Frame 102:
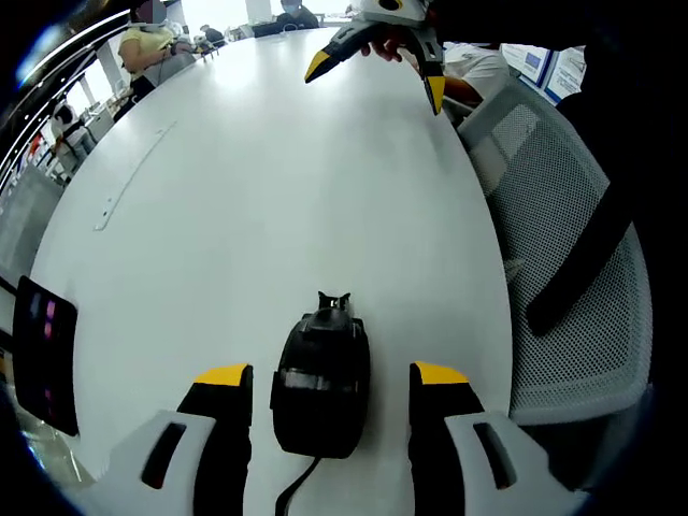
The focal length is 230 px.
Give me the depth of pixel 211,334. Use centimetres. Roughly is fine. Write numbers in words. Eighteen centimetres
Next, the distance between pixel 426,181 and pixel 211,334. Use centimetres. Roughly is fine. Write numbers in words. Twenty-nine centimetres
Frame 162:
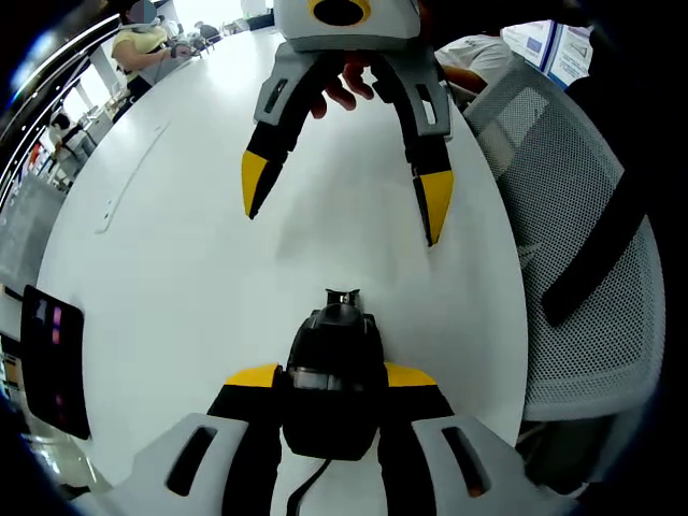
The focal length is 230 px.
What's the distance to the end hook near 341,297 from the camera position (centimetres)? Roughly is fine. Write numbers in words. Eighteen centimetres
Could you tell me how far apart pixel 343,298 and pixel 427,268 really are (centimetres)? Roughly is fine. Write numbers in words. Eight centimetres
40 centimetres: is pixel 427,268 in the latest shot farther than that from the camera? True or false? False
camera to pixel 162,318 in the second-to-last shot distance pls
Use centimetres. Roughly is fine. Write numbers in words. Eighteen centimetres
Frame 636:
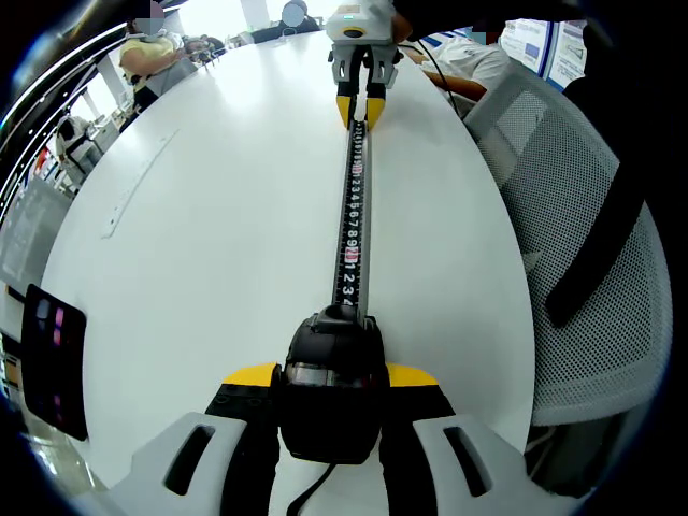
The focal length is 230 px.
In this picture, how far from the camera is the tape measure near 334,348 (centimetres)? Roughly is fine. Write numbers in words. Nine centimetres
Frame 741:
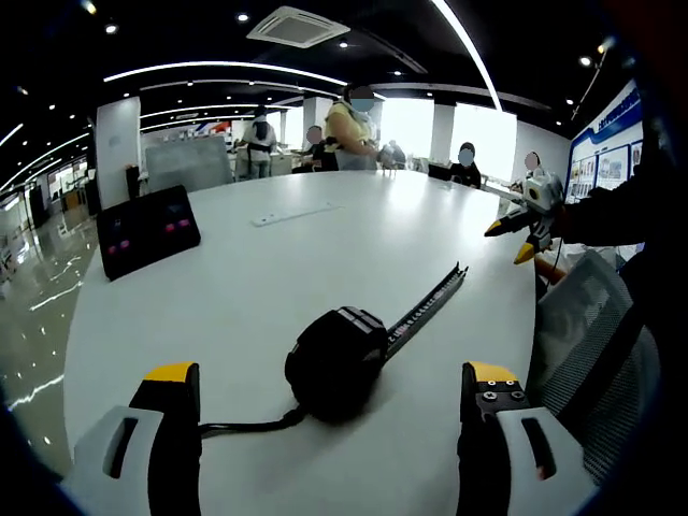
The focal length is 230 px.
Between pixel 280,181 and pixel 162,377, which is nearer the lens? Pixel 162,377
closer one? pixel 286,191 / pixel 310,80 Pixel 286,191
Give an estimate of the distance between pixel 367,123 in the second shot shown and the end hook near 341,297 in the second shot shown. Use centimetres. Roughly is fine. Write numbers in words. Twenty-four centimetres
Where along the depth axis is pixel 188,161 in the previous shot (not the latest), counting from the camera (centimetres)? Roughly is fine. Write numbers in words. Thirty centimetres
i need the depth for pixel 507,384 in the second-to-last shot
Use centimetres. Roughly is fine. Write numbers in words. Fourteen centimetres
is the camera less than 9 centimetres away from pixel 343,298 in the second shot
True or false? False
